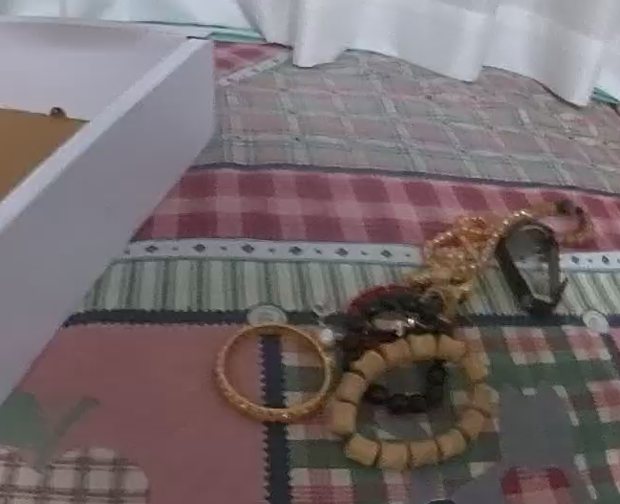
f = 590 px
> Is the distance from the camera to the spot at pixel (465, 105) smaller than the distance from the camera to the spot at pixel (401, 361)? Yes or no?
No
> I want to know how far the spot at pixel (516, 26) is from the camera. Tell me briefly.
That's 0.68 m.
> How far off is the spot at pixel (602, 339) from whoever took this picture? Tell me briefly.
It's 0.38 m away.
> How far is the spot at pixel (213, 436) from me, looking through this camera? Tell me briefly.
0.29 m from the camera.
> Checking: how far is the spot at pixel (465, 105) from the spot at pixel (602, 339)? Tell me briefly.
Close to 0.32 m.
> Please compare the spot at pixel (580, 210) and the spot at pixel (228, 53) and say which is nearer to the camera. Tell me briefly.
The spot at pixel (580, 210) is closest.
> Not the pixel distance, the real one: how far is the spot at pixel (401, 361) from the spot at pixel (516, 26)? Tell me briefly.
Approximately 0.55 m.
